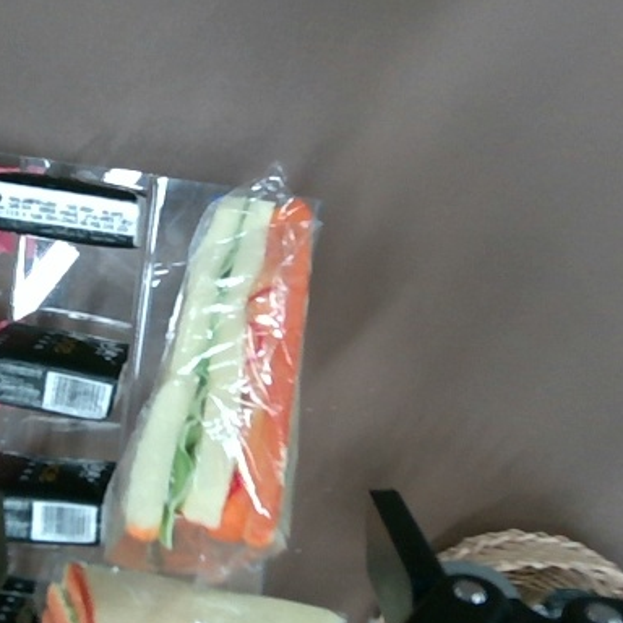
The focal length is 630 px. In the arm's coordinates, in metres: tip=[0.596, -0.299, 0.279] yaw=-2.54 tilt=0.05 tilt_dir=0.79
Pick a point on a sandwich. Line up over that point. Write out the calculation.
Sandwich: at (219, 380)
Where the gripper would land: (210, 419)
Error right in the picture ≈ 0.002 m
Error up in the picture ≈ 0.010 m
Picture right, in the arm's axes = (cos(yaw), sin(yaw)) = (cos(-2.54), sin(-2.54)) = (-0.824, -0.566)
Picture up, in the arm's axes = (-sin(yaw), cos(yaw)) = (0.566, -0.824)
Move = error right · picture right + error up · picture up = 0.002 · (-0.824, -0.566) + 0.010 · (0.566, -0.824) = (0.004, -0.009) m
Target = tip + move = (0.596, -0.299) + (0.004, -0.009) = (0.600, -0.308) m
Length of the move = √(0.004² + (-0.009)²) = 0.010 m
Lined up before moving (within 0.02 m)? 0.010 < 0.02, so yes
